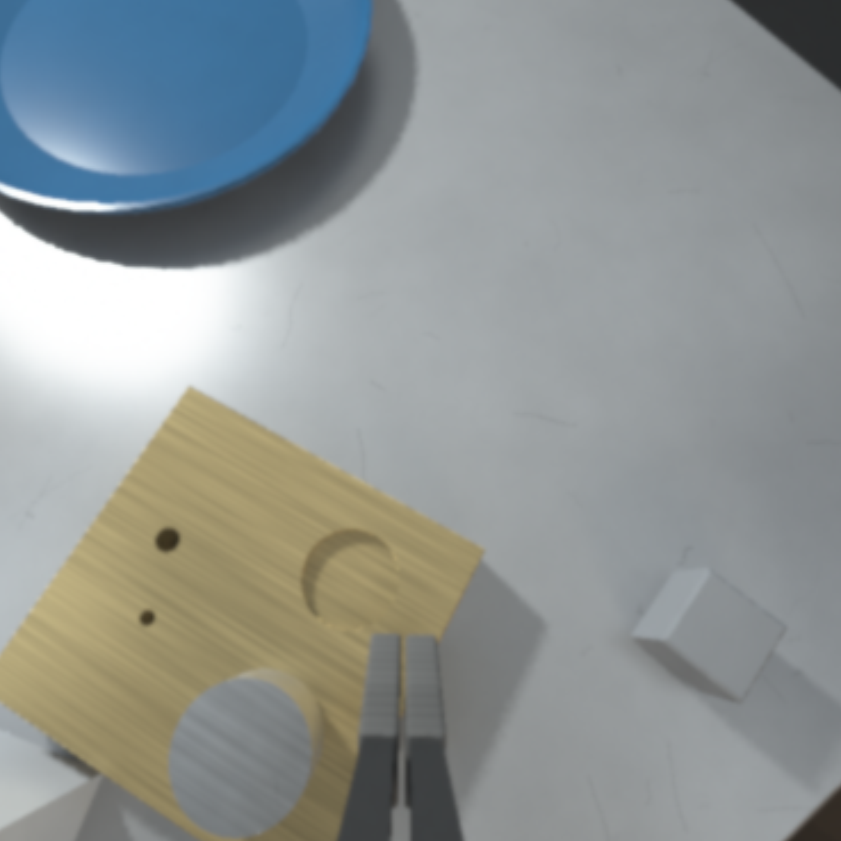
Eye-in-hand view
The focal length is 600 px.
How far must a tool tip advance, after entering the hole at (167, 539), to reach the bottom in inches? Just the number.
0.7
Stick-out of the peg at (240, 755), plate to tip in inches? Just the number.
1.0
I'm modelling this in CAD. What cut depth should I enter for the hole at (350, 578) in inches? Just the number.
0.2
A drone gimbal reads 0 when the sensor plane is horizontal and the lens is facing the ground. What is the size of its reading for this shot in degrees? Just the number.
17
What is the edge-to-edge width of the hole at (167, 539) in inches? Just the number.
0.3
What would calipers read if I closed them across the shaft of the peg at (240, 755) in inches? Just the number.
1.5
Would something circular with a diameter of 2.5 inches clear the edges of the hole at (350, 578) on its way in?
nope
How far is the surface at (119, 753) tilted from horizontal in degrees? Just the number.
0
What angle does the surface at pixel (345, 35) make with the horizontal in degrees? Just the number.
27
